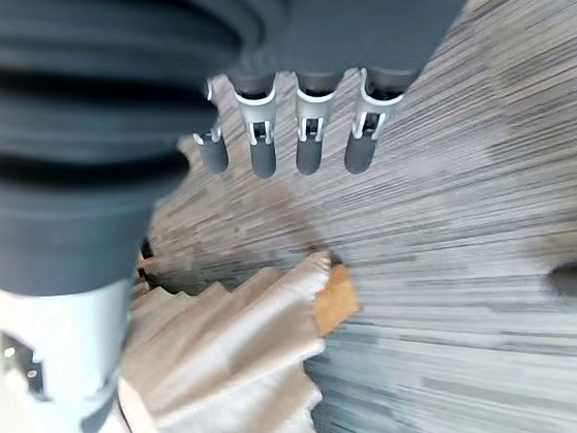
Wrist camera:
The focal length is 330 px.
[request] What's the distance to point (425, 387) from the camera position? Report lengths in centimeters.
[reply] About 75.9 cm.
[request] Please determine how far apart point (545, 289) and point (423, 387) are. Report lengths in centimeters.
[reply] Around 35.1 cm, point to point.
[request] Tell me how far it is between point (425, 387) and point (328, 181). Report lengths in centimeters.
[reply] Around 51.5 cm, point to point.
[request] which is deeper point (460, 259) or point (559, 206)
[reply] That's point (460, 259).
